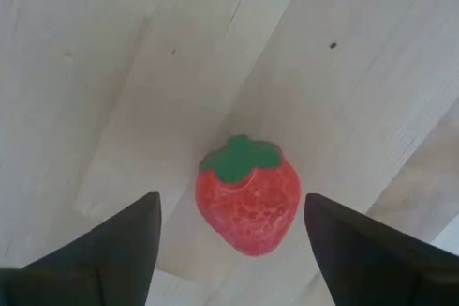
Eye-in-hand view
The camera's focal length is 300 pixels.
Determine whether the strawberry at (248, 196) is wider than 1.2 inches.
Yes
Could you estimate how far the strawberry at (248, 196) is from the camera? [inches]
Estimated at 4.3 inches.
